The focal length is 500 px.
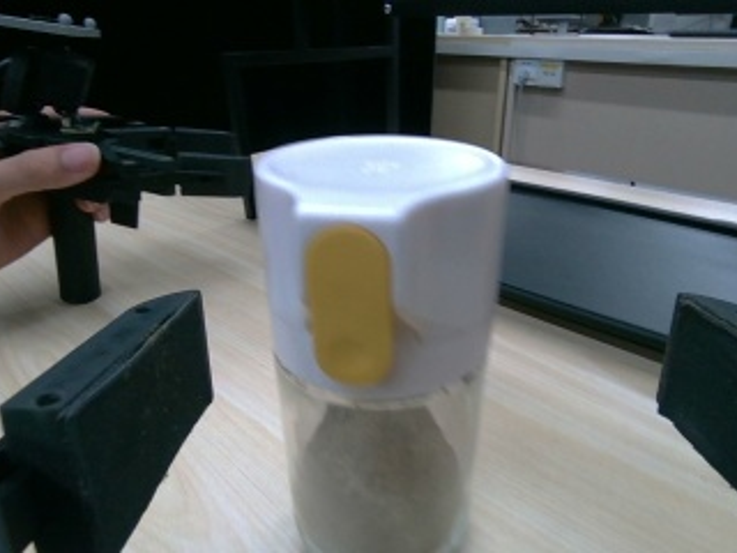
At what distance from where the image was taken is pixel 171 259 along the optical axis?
14.54 inches

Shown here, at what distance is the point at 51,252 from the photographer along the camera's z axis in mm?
380

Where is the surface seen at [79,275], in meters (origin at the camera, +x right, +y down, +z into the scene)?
(-0.174, -0.001, 0.306)

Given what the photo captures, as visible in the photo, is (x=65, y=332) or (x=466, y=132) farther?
(x=466, y=132)

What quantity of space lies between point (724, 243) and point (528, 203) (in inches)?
5.70

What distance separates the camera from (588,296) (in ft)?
0.926

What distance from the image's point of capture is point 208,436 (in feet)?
0.679

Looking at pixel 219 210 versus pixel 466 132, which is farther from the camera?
pixel 466 132

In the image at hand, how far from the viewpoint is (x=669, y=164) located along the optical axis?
1.320 metres

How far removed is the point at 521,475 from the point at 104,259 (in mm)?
322

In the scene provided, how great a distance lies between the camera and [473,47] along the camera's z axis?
160.5cm

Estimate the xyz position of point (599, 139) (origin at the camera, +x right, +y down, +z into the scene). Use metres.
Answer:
(0.673, -0.398, 1.429)

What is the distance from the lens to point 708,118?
4.009 ft

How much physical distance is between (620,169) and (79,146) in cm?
147.2

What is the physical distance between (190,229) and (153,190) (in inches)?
6.10

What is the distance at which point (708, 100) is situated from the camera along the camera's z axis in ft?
3.968

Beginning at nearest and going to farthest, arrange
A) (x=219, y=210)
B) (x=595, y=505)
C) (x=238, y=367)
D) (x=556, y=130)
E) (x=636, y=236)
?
(x=595, y=505)
(x=238, y=367)
(x=636, y=236)
(x=219, y=210)
(x=556, y=130)

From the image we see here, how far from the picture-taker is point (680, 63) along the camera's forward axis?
1.217m

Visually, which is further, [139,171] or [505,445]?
[139,171]

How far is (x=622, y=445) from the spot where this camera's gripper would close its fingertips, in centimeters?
13.8

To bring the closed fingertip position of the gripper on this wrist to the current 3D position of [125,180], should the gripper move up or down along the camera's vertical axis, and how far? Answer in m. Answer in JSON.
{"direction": "up", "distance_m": 0.059}

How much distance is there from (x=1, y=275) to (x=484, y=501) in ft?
1.139

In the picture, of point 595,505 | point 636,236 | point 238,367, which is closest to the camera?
point 595,505

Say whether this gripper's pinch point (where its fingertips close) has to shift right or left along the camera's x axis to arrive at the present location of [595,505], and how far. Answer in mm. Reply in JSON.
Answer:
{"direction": "right", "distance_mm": 67}

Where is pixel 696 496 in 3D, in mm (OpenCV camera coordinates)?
(119, 80, 176)

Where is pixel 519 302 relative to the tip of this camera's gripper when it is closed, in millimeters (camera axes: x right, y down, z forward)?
(76, 7, 180)

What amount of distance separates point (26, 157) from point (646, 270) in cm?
35.2
